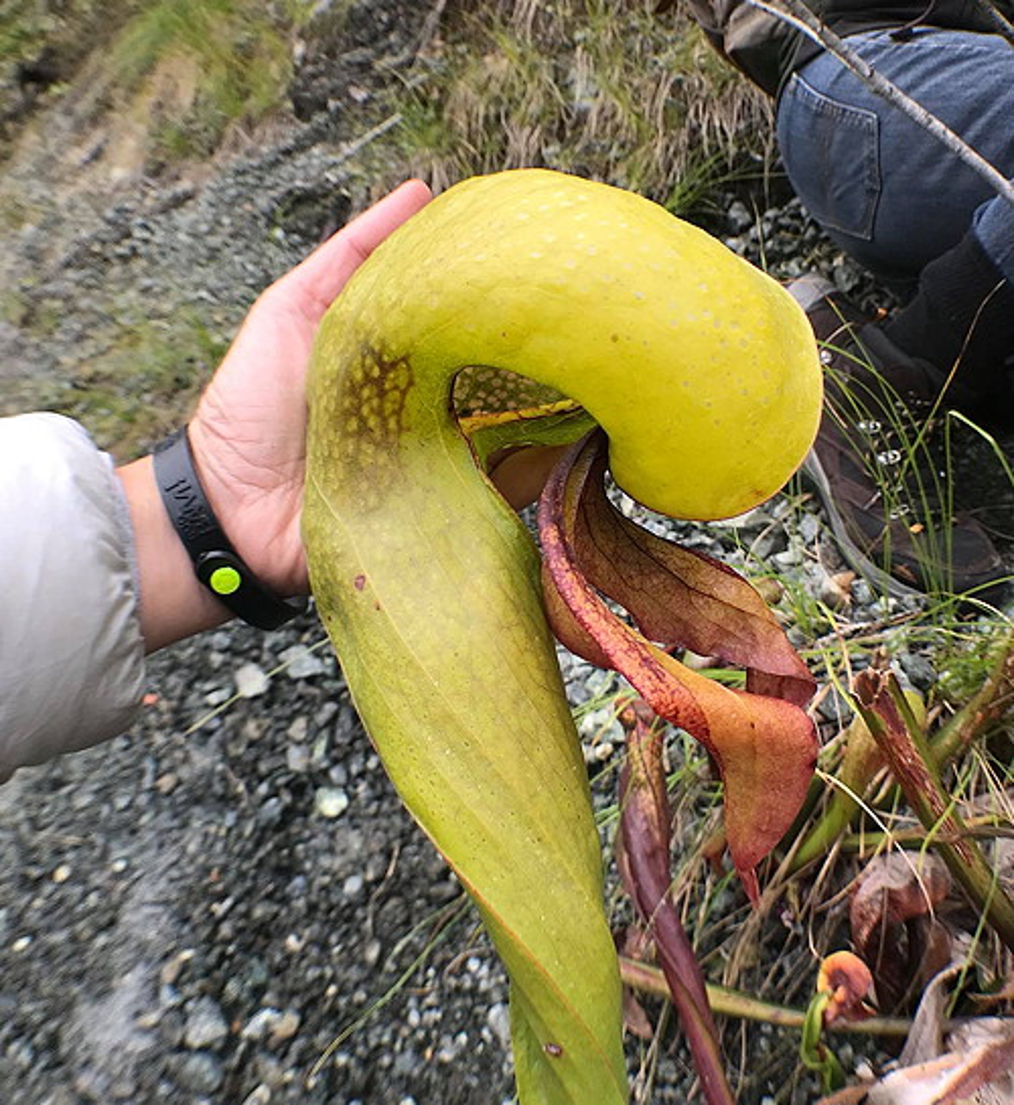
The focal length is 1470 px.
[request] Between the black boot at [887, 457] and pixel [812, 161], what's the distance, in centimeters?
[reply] 20.5 cm
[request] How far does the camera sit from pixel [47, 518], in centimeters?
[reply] 68.6 cm
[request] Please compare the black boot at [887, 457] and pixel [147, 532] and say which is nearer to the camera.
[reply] pixel [147, 532]
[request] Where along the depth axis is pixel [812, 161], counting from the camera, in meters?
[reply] 0.946 m
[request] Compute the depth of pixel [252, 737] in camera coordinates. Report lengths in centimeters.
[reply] 89.8 cm
